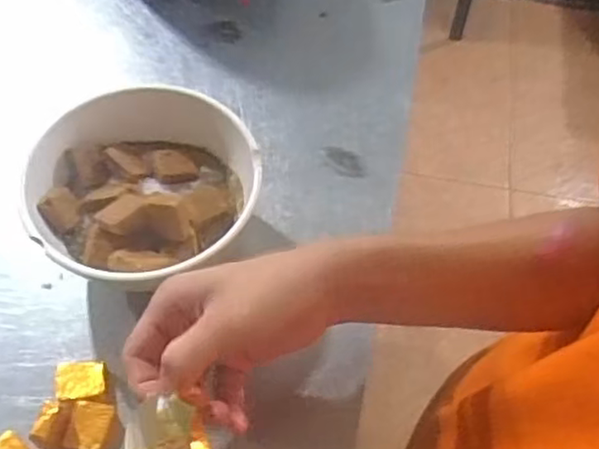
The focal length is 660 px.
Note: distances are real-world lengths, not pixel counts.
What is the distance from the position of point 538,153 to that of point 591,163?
0.493 ft

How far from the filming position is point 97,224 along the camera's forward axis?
43.8 cm

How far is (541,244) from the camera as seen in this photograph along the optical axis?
0.412 m

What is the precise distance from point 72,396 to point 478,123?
169.9 centimetres

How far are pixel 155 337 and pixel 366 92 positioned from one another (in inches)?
12.05

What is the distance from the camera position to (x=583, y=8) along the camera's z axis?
7.024 ft

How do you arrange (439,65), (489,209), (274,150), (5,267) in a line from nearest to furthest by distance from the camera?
(5,267) < (274,150) < (489,209) < (439,65)

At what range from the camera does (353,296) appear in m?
0.382

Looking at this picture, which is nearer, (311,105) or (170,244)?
(170,244)

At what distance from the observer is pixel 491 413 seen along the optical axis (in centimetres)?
40.7

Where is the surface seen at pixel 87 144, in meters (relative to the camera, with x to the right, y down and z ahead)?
(-0.149, -0.055, 0.481)

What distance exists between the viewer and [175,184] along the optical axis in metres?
0.474

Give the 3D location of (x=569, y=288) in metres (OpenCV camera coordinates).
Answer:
(0.170, 0.040, 0.406)

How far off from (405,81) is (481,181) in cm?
128.6

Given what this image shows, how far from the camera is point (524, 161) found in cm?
185.1

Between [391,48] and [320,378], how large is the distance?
0.313m

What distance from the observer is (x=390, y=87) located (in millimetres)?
569

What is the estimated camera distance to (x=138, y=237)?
17.22 inches

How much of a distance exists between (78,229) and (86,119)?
3.12 inches

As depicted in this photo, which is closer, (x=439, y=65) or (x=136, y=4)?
(x=136, y=4)

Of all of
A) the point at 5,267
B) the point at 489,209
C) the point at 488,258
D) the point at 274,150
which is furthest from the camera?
the point at 489,209

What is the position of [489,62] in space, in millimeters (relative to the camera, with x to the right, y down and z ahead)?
(581, -491, 2041)

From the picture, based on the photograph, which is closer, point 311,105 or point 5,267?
point 5,267
